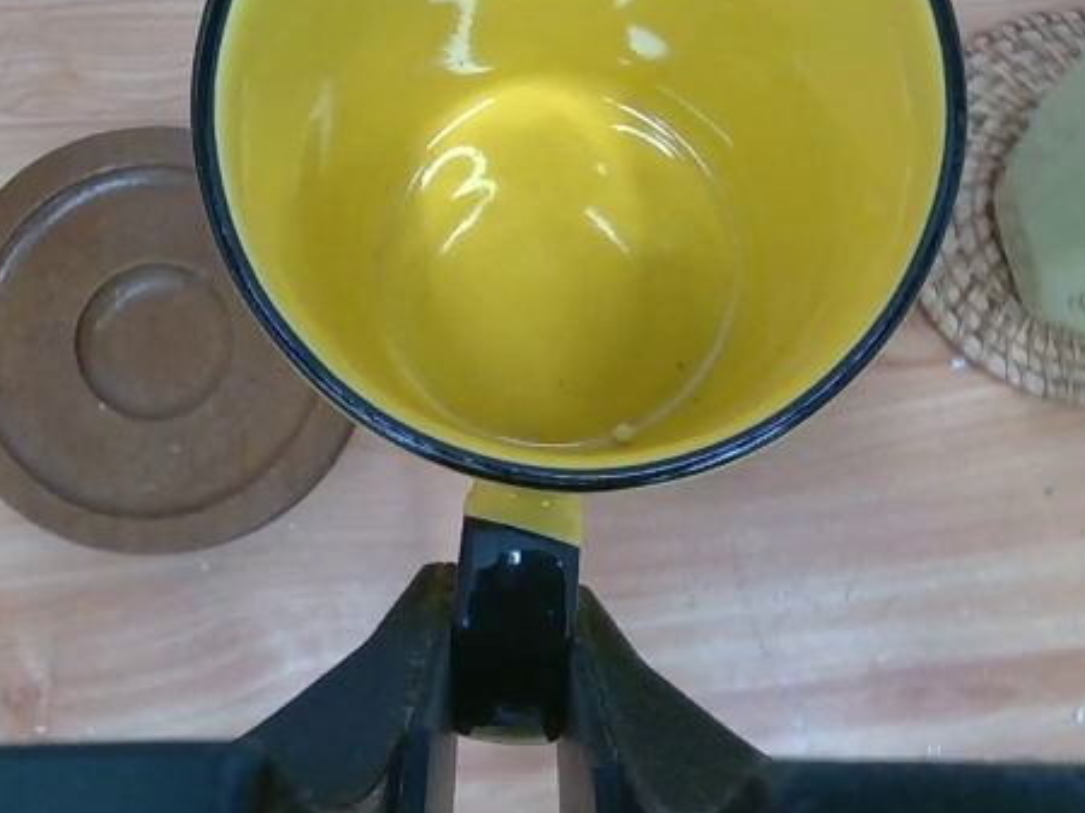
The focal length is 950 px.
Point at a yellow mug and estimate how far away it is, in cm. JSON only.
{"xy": [579, 179], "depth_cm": 16.5}
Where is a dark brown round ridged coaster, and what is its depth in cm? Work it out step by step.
Location: (119, 392)
Edges: (13, 179), (216, 544)
Apparent size = sqrt((216 - 13)^2 + (544 - 179)^2) = 418 px
Real size ≈ 10.7 cm
Depth = focal length * real size / apparent size = 950 * 10.7 / 418 = 24.3 cm
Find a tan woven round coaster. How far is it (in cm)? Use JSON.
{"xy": [1023, 54], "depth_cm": 24.9}
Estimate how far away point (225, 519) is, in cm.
23.6
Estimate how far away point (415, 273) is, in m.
0.160
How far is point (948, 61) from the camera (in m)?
0.104
